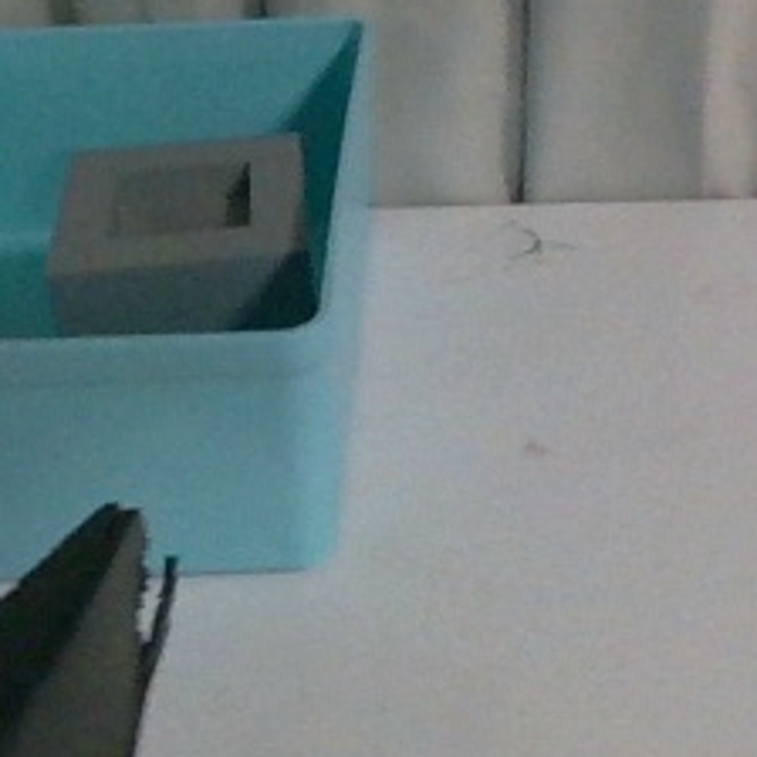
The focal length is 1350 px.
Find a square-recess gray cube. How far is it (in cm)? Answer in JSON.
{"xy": [180, 234], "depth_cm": 48.4}
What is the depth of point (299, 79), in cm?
58.6
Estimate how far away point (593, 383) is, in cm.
52.5
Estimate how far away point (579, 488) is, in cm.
47.5
